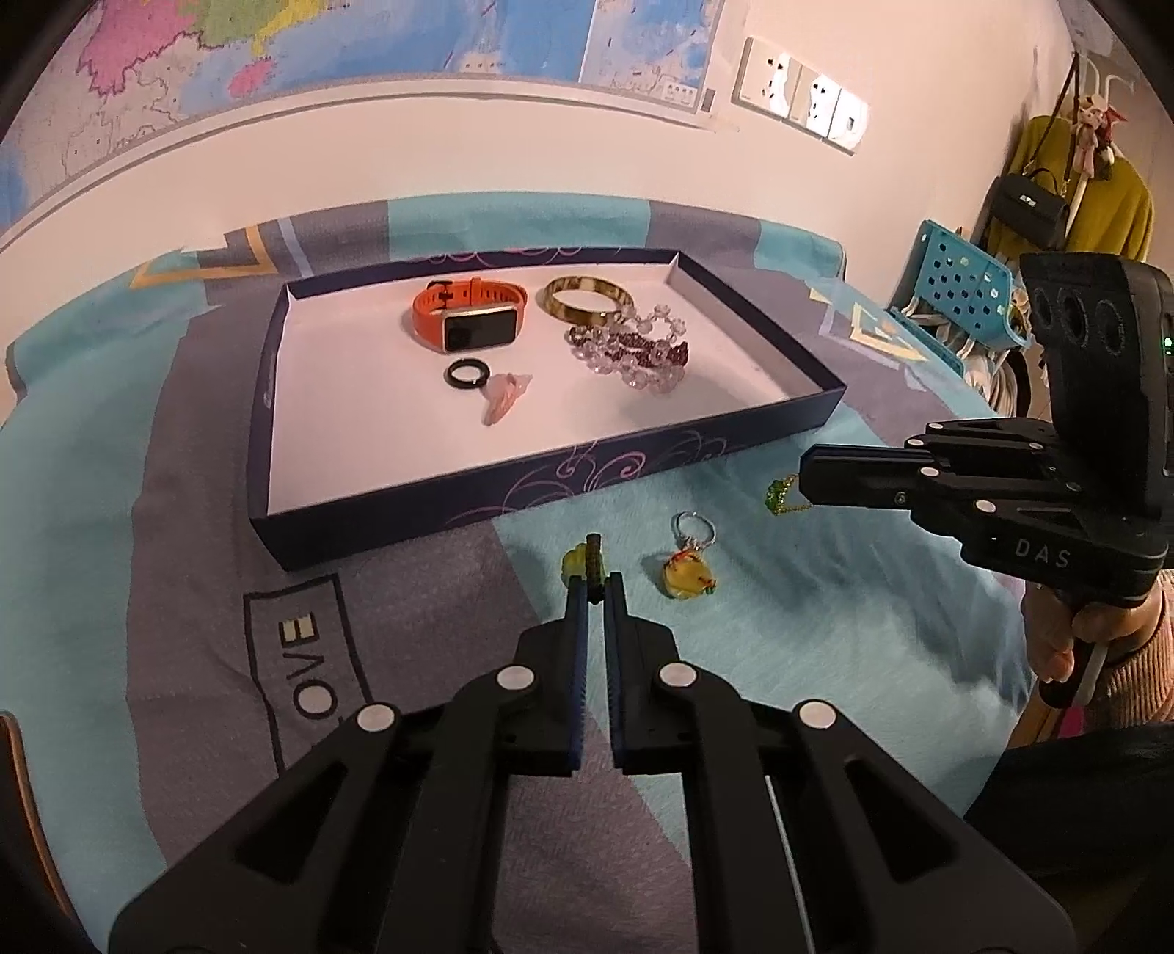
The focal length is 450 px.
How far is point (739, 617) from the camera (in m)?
0.162
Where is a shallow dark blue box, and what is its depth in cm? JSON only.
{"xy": [299, 538], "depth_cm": 12.8}
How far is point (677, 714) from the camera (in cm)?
7.2
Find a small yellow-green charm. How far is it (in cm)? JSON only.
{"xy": [687, 574], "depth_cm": 16.2}
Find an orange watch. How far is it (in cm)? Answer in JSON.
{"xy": [454, 316], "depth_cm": 21.8}
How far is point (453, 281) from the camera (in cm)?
25.9
